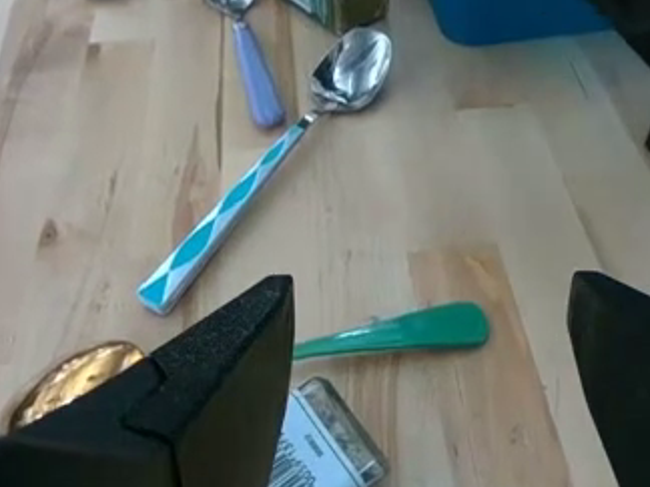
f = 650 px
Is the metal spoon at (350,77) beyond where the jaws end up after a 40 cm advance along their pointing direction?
no
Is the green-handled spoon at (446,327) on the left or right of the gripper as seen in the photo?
Right, judging by the image.
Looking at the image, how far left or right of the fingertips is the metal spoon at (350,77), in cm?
2.5 cm left to line up with the metal spoon at (350,77).
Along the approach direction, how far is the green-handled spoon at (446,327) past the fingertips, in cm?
14.0 cm from the fingertips.
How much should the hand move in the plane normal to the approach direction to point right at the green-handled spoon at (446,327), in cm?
In the gripper frame, pointing the fingers straight at the green-handled spoon at (446,327) calls for a shift of 1.9 cm right and 9.4 cm down.
